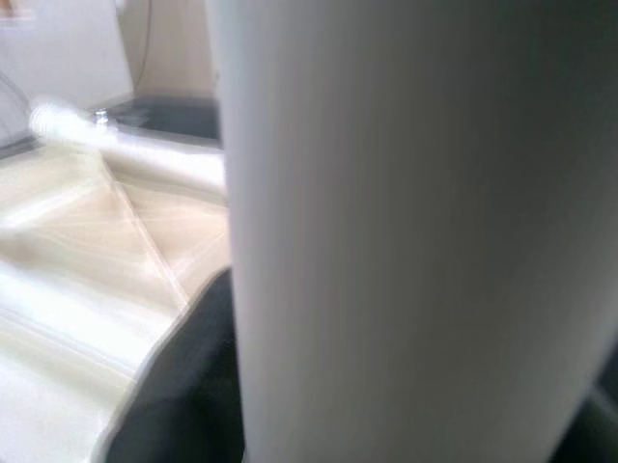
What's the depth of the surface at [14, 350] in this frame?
Roughly 261 mm.
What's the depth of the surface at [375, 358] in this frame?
Roughly 51 mm.
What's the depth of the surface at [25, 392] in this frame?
Roughly 244 mm.
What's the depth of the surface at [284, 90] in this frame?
Roughly 41 mm.
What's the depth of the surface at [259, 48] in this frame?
Roughly 40 mm.
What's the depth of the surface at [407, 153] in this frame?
Roughly 39 mm.
